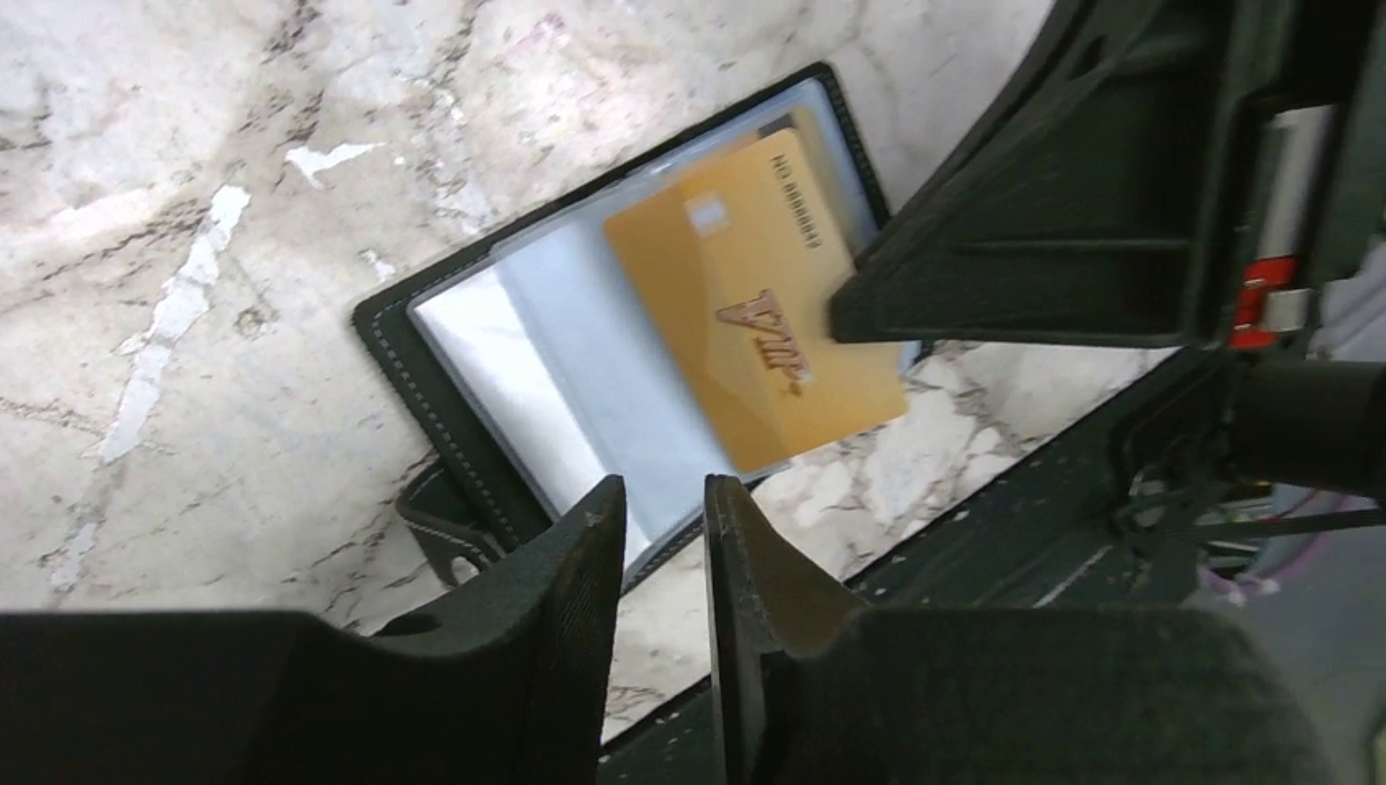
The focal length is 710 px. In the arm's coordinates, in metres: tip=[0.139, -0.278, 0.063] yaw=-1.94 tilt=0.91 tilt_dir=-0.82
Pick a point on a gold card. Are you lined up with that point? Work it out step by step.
Gold card: pixel (729, 246)
Spot straight below the gripper: (583, 456)
Offset right in the image ≈ 0.033 m
Offset up in the image ≈ 0.055 m
Image right, in the arm's axes = (cos(yaw), sin(yaw)) = (cos(-1.94), sin(-1.94)) = (-0.361, -0.933)
Image up, in the arm's axes = (-sin(yaw), cos(yaw)) = (0.933, -0.361)
Move = offset right × image right + offset up × image up = 0.033 × (-0.361, -0.933) + 0.055 × (0.933, -0.361) = (0.039, -0.051) m
Target = tip + move = (0.139, -0.278) + (0.039, -0.051) = (0.178, -0.329) m
Length of the move = √(0.039² + (-0.051)²) = 0.064 m
Lined up (within 0.02 m)? 0.064 ≥ 0.02, so no
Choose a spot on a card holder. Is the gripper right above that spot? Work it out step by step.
Card holder: pixel (469, 502)
Spot straight below the gripper: (583, 456)
Offset right in the image ≈ -0.030 m
Offset up in the image ≈ -0.011 m
Image right, in the arm's axes = (cos(yaw), sin(yaw)) = (cos(-1.94), sin(-1.94)) = (-0.361, -0.933)
Image up, in the arm's axes = (-sin(yaw), cos(yaw)) = (0.933, -0.361)
Move = offset right × image right + offset up × image up = -0.030 × (-0.361, -0.933) + (-0.011) × (0.933, -0.361) = (0.001, 0.032) m
Target = tip + move = (0.139, -0.278) + (0.001, 0.032) = (0.140, -0.246) m
Length of the move = √(0.001² + 0.032²) = 0.032 m
Lined up (within 0.02 m)? 0.032 ≥ 0.02, so no
